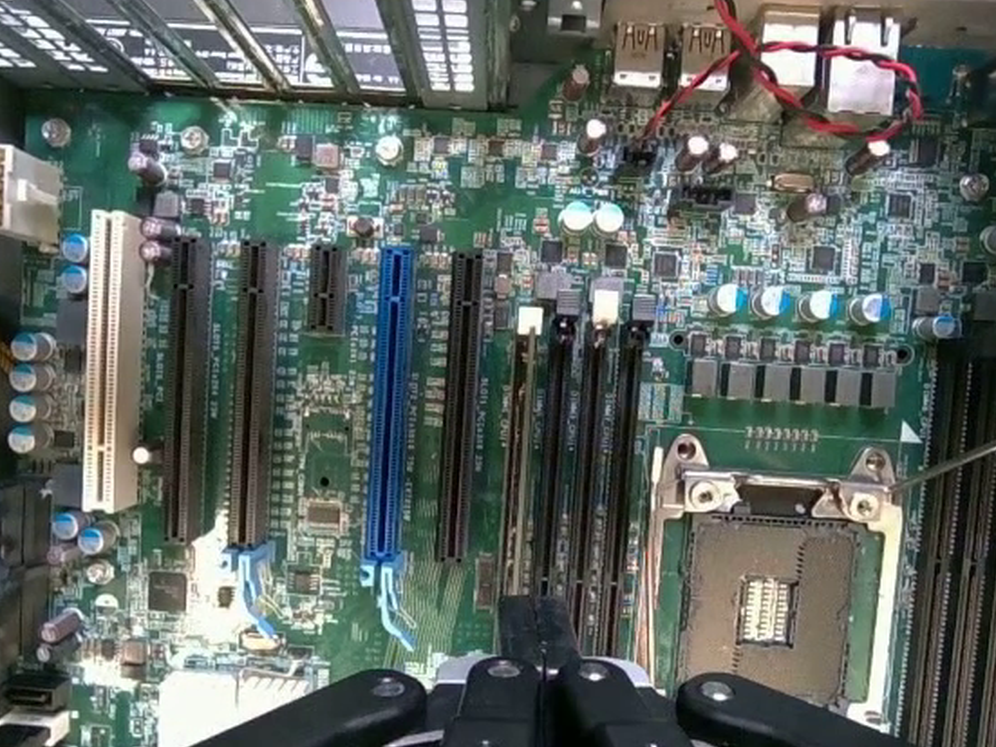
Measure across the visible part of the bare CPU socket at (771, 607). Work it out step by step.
Physical size ≈ 4.8 cm
Endpoints: (687, 598), (847, 615)
Size in the image = sqrt((847 - 687)^2 + (615 - 598)^2) = 161 px
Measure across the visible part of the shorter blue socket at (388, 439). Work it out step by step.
Physical size ≈ 9.1 cm
Endpoints: (381, 565), (399, 247)
Size in the image = sqrt((399 - 381)^2 + (565 - 247)^2) = 319 px
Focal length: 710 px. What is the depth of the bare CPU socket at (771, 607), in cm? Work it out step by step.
Depth = focal length * physical size / size in the image = 710 * 4.8 / 161 = 21.2 cm
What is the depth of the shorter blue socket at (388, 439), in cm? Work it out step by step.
Depth = focal length * physical size / size in the image = 710 * 9.1 / 319 = 20.3 cm
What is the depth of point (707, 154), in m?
0.197
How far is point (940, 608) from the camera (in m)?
0.208
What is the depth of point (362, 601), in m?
0.215
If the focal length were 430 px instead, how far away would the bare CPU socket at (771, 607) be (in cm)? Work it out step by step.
Depth = focal length * physical size / size in the image = 430 * 4.8 / 161 = 12.8 cm
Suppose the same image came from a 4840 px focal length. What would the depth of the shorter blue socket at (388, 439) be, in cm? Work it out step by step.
Depth = focal length * physical size / size in the image = 4840 * 9.1 / 319 = 138.1 cm
